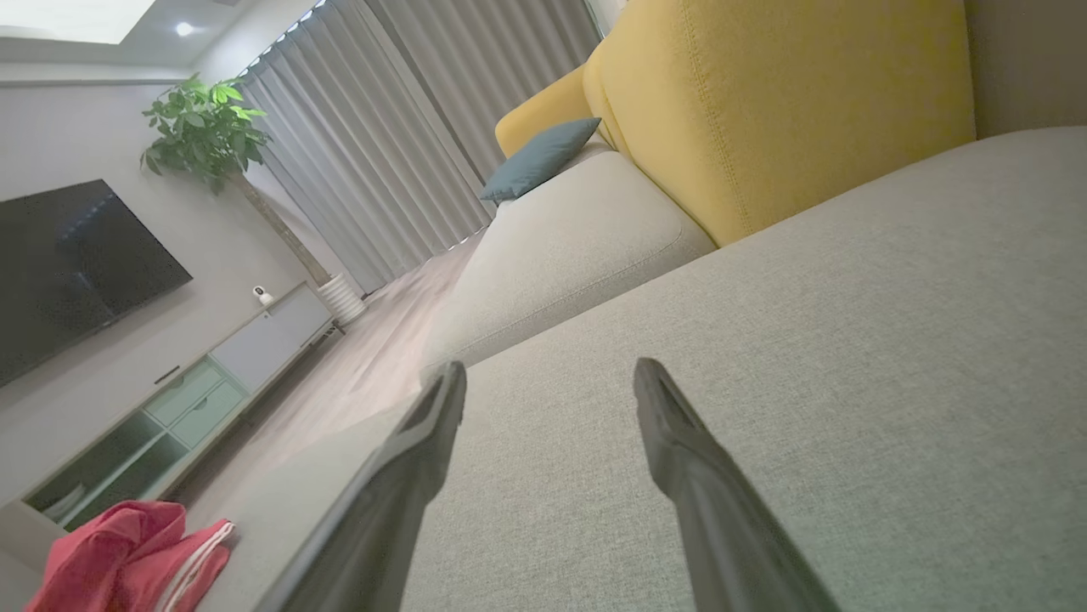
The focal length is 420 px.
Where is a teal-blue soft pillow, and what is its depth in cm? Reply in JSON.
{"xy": [553, 147], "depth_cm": 166.5}
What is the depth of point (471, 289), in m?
0.868
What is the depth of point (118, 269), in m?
2.192
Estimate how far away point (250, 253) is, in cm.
313.1
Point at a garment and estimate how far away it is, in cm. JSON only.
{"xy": [126, 563], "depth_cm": 39.4}
